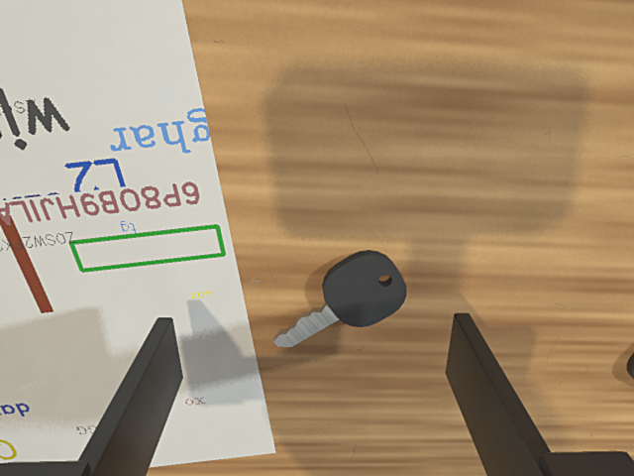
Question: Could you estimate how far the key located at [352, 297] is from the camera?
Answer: ~12.4cm

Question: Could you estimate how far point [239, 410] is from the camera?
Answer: ~14.5cm

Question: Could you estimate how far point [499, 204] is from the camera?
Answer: ~11.8cm

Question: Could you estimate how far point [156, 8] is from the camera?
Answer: ~9.3cm

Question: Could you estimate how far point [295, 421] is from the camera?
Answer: ~15.0cm

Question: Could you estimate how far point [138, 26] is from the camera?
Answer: ~9.4cm

